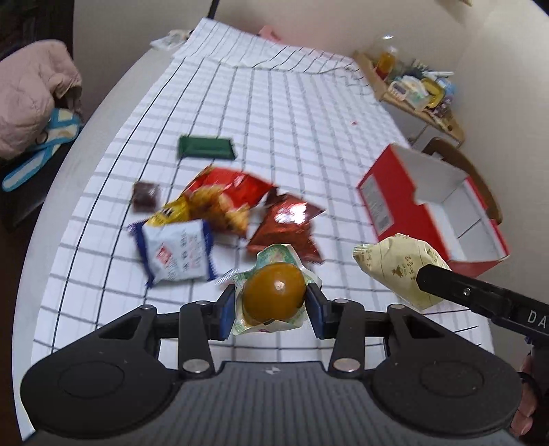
pixel (243, 115) minus pixel (100, 296) depth:
0.250 metres
pixel (238, 68) minus pixel (83, 246) depth:
0.362 metres
pixel (101, 43) minus pixel (457, 267) depth:
0.419 metres
dist pixel (238, 68) to pixel (100, 296):
0.640 metres
pixel (457, 267)–pixel (83, 246) distance:
0.469 metres
